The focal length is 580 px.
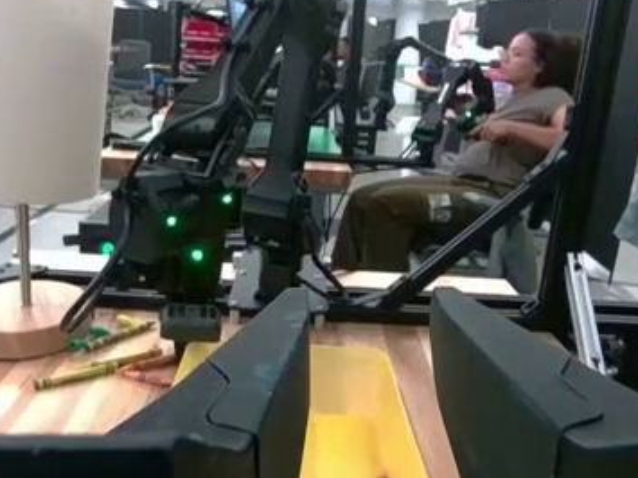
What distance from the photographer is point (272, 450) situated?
2.57 inches

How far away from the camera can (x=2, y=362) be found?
61.5 centimetres

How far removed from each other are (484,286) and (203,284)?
0.462 metres

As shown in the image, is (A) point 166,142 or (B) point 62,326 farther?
(B) point 62,326

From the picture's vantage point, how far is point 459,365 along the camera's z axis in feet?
0.293

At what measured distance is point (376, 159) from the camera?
6.330ft

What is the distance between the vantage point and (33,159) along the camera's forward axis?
0.551 metres

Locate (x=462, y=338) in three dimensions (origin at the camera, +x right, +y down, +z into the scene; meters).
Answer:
(0.021, 0.015, 0.086)

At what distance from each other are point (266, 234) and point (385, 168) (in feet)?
4.201

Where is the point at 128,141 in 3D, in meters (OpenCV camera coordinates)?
(-0.613, -0.317, 1.859)

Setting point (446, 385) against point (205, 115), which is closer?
point (446, 385)

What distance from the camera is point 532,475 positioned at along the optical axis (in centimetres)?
6.8

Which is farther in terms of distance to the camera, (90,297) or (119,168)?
(119,168)

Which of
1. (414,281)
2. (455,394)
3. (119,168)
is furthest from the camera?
(119,168)

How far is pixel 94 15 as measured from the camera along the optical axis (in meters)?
0.548

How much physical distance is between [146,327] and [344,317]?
249 mm

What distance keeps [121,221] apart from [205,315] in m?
0.119

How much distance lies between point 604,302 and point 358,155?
1225 millimetres

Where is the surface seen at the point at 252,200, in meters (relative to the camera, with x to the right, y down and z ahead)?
(-0.080, -0.047, 0.697)

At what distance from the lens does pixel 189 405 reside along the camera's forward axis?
2.49 inches

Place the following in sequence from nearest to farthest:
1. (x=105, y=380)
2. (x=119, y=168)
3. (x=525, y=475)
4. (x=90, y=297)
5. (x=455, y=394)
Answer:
(x=525, y=475) → (x=455, y=394) → (x=105, y=380) → (x=90, y=297) → (x=119, y=168)

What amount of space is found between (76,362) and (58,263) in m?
0.261

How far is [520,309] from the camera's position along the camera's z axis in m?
0.794
